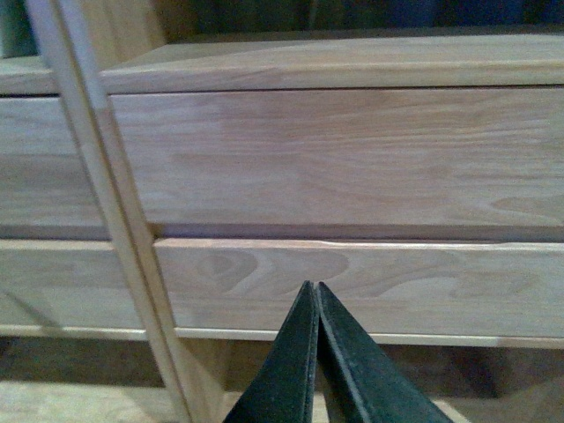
The actual distance between point [441, 315] and point [78, 26] is close to 45.6 cm.
The estimated depth of point [78, 26] from the camera is 26.6 cm.
The distance from the camera to point [217, 299] is 41.9 cm.
In this image, the depth of point [49, 81] is roughly 29.1 cm.
Point [441, 315] appears at a camera distance of 40.9 cm.
